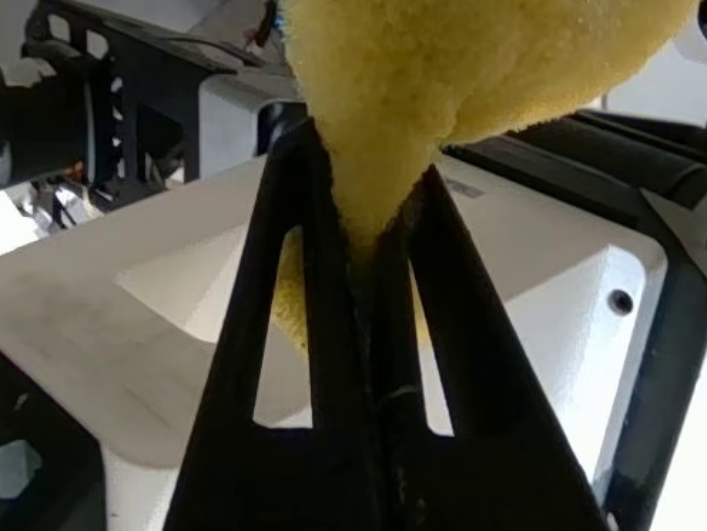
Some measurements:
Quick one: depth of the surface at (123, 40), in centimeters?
Looking through the camera, the surface at (123, 40) is about 59 cm away.
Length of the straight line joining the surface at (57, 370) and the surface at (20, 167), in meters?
The distance from the surface at (57, 370) to the surface at (20, 167) is 0.35 m.
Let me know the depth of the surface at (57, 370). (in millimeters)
The surface at (57, 370) appears at a camera distance of 286 mm.
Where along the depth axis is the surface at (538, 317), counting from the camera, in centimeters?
In camera coordinates, the surface at (538, 317) has a depth of 38 cm.
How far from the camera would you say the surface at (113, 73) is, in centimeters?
The estimated depth of the surface at (113, 73) from the camera is 61 cm.
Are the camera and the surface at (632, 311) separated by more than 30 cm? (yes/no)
Yes.
